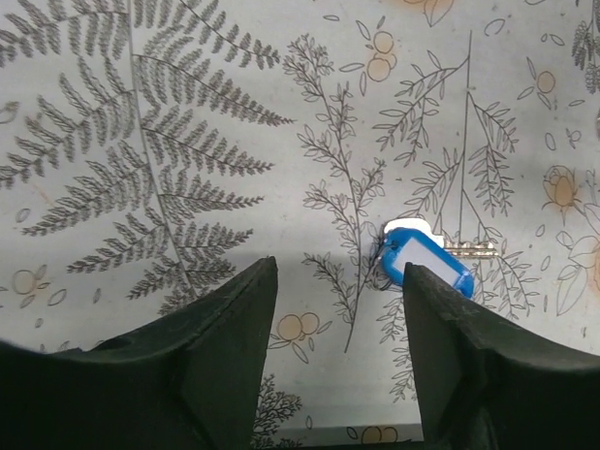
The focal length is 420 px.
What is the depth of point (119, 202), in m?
0.142
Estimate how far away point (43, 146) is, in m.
0.134
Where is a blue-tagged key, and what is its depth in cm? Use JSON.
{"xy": [412, 246], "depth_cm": 16.5}
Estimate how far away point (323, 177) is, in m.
0.159
